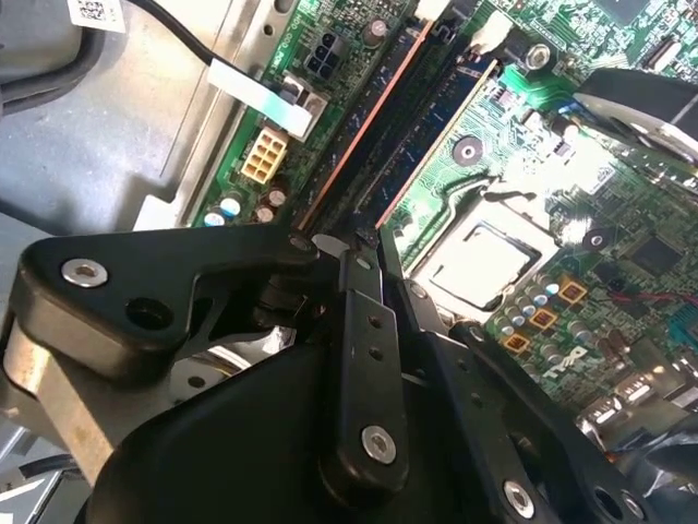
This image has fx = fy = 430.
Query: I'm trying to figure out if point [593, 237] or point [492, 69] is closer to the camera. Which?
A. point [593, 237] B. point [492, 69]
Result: B
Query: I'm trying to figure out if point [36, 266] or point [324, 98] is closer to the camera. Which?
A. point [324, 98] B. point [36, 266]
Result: B
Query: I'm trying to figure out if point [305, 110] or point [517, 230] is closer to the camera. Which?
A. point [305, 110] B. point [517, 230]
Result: A
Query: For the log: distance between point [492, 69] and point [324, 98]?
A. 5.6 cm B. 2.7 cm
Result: A
